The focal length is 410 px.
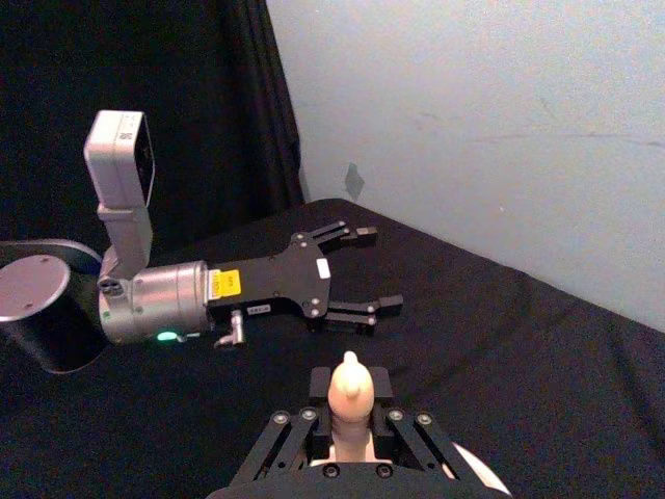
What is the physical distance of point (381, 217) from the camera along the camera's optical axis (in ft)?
2.35

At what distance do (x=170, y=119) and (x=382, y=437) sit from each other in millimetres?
833

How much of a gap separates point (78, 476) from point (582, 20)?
58.0 cm

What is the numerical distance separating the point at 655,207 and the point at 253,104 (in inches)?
28.53

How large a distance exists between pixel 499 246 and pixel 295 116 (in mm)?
546

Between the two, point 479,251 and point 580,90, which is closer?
point 580,90

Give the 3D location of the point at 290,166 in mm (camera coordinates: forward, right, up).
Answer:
(937, -90, 190)

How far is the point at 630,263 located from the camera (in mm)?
398

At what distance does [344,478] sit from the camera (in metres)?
0.09

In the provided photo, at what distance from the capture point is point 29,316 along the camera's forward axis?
26.4 cm

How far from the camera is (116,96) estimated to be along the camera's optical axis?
75.5 centimetres

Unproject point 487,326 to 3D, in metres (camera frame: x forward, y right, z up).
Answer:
(0.430, 0.167, -0.081)

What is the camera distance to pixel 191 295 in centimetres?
30.3

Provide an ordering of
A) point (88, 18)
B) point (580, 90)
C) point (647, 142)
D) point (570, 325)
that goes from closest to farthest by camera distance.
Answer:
point (647, 142)
point (580, 90)
point (570, 325)
point (88, 18)

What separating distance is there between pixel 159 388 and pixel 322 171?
573 millimetres

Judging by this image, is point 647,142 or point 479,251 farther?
point 479,251

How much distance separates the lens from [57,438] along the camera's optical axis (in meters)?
0.37

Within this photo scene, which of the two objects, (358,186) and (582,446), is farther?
(358,186)

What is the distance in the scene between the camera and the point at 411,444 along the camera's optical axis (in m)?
0.12

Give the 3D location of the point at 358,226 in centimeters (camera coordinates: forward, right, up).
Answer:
(70.4, 5.0, 4.1)

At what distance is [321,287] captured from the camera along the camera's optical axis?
31.4 centimetres

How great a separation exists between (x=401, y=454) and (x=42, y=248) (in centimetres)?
31.0

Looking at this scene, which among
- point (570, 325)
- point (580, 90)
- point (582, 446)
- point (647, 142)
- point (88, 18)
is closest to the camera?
point (582, 446)
